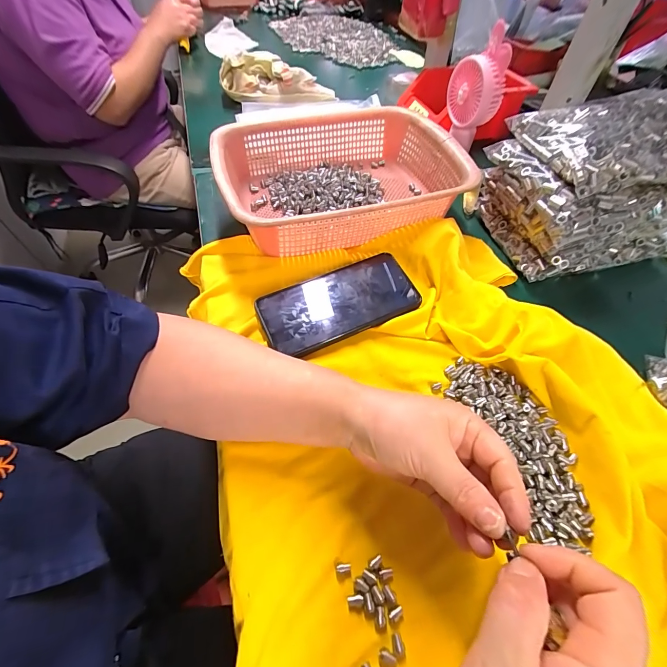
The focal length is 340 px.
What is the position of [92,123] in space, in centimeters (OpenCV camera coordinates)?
(-54.7, -47.6, 76.0)

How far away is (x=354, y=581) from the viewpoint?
22.6cm

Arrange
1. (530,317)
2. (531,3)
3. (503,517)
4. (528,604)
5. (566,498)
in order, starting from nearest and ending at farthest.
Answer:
(528,604) < (503,517) < (566,498) < (530,317) < (531,3)

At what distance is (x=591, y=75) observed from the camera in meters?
0.36

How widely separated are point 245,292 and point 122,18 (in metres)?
0.88

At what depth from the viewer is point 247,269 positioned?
378mm

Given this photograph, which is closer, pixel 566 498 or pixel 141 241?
pixel 566 498

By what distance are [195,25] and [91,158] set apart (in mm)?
425

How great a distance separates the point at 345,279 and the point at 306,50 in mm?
813

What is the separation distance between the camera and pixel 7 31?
622mm

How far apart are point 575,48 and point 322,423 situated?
0.46m

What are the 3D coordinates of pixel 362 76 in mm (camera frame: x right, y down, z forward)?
(67, -592, 772)

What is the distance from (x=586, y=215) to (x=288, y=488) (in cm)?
36.8

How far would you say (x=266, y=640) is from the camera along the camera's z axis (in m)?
0.21

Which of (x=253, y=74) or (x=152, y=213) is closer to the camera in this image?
(x=253, y=74)

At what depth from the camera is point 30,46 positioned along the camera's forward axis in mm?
634

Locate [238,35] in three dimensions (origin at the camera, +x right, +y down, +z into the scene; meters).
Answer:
(-0.254, -0.801, 0.900)

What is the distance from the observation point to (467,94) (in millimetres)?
427

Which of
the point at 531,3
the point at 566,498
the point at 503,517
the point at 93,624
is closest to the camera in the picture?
the point at 503,517

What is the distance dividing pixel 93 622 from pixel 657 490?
397 millimetres

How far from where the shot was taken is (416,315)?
34.2 cm

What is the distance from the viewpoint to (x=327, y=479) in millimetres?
264

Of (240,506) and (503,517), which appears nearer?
(503,517)
